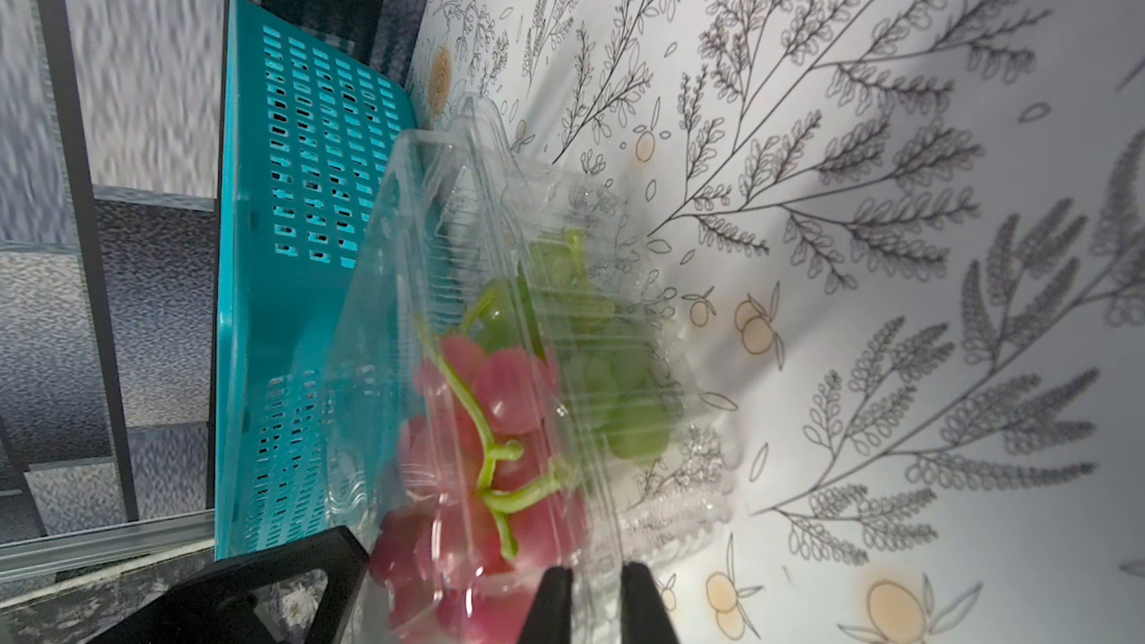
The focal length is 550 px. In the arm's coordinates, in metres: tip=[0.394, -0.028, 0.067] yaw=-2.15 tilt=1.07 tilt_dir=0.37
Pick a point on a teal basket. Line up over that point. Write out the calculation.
Teal basket: pixel (318, 116)
Going straight down, the gripper lands at: (796, 531)
Error right in the image: about -0.231 m
Error up in the image: about 0.147 m
Image right, in the arm's axes = (cos(yaw), sin(yaw)) = (cos(-2.15), sin(-2.15)) = (-0.547, -0.837)
Image up, in the arm's axes = (-sin(yaw), cos(yaw)) = (0.837, -0.547)
Move = error right * image right + error up * image up = -0.231 * (-0.547, -0.837) + 0.147 * (0.837, -0.547) = (0.249, 0.113) m
Target = tip + move = (0.394, -0.028) + (0.249, 0.113) = (0.643, 0.085) m
Distance to move = sqrt(0.249^2 + 0.113^2) = 0.273 m
Already lined up (within 0.02 m)? 0.273 >= 0.02, so no
